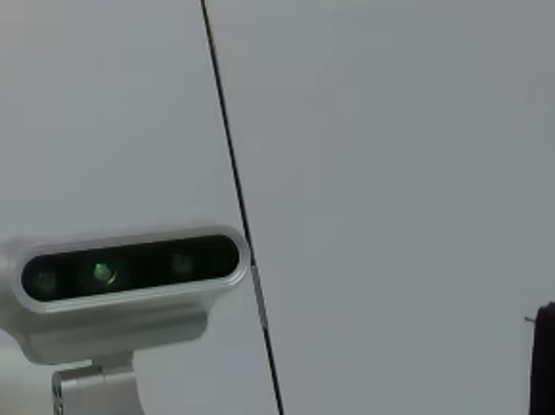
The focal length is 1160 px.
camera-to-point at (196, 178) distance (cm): 88
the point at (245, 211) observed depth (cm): 88
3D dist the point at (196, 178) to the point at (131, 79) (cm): 9
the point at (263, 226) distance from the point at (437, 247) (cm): 14
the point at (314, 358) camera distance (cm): 89
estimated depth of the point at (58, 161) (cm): 87
